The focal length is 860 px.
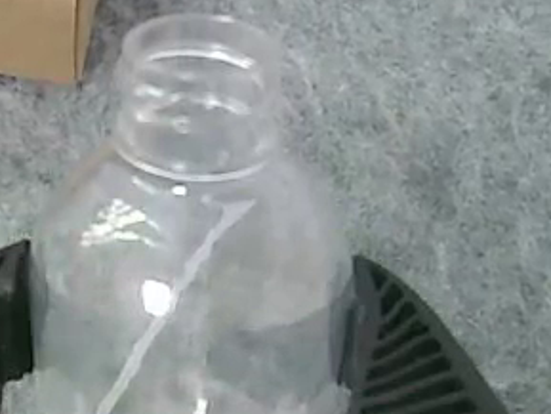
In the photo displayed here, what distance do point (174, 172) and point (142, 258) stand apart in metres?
0.014

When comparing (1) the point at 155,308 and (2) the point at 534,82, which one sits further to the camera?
(2) the point at 534,82

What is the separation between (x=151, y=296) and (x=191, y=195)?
1.6 cm

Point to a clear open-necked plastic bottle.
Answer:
(193, 388)

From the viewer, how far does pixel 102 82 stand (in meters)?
0.234

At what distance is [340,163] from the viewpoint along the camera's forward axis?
240 millimetres

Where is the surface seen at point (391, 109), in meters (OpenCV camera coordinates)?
(0.033, -0.028, 0.248)

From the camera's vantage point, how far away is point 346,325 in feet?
0.419

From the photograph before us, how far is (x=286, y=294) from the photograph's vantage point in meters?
0.125

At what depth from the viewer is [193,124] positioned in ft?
0.415

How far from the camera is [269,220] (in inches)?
5.00

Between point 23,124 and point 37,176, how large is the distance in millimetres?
15

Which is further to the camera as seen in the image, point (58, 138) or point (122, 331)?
point (58, 138)

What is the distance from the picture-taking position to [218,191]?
4.97 inches

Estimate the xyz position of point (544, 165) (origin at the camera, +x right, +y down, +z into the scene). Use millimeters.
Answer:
(74, -12, 252)

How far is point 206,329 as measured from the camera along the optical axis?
4.79 inches

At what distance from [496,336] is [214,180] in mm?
132
